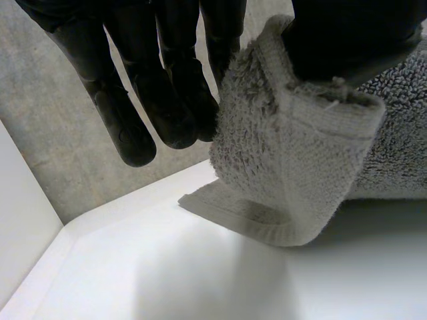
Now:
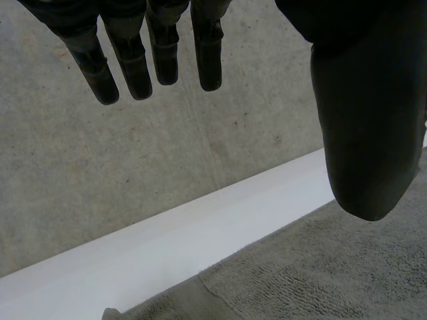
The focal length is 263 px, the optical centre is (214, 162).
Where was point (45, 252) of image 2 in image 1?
[124, 188]
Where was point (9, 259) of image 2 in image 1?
[96, 193]
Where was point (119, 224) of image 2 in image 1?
[186, 162]
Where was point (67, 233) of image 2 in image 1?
[141, 171]
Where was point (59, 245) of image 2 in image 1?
[135, 182]
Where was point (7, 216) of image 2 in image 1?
[88, 156]
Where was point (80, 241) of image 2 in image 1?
[153, 179]
